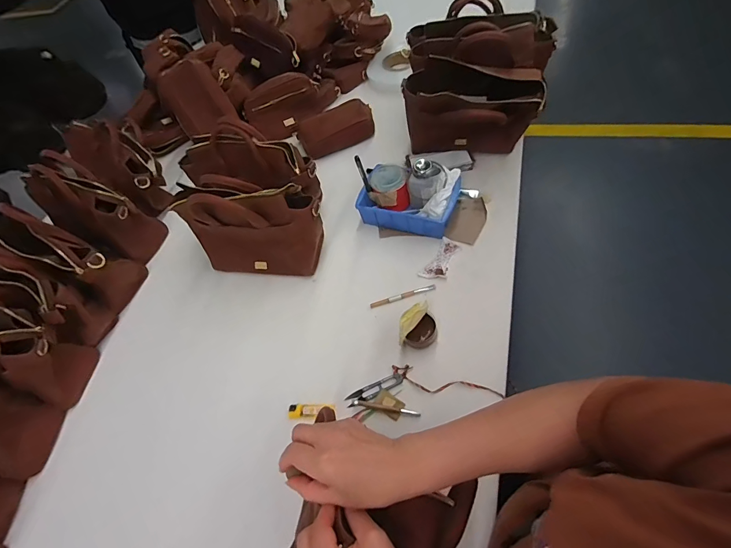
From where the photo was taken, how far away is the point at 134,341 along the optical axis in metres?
0.78

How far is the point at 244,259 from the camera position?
777mm

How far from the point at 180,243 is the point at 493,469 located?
2.701ft

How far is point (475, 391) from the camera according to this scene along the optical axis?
58.7 cm

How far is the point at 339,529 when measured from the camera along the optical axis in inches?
13.23

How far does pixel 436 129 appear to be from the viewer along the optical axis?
2.632 ft

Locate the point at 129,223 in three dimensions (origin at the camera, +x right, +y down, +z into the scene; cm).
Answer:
(-52.9, -11.4, 82.0)

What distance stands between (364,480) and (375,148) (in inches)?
31.93

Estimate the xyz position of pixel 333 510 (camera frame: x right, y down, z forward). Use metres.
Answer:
(-0.030, 0.224, 0.347)

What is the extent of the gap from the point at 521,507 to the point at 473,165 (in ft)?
2.21

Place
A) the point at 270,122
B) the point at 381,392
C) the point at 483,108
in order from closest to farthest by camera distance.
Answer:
the point at 381,392, the point at 483,108, the point at 270,122

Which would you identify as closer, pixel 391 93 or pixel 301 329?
pixel 301 329

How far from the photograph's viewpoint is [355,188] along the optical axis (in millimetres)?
874

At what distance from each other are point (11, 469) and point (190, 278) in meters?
0.43

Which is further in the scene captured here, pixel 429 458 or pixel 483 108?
pixel 483 108

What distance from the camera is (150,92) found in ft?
3.68

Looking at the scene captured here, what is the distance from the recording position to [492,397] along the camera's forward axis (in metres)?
0.58

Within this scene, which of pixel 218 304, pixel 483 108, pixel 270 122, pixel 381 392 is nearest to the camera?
pixel 381 392

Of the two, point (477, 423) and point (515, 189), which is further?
point (515, 189)

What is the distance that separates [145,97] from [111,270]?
2.171 ft

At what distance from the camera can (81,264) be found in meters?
0.67

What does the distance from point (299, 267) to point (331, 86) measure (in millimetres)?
602

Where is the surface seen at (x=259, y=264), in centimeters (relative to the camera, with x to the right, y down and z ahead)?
(-22.5, -2.0, 77.7)
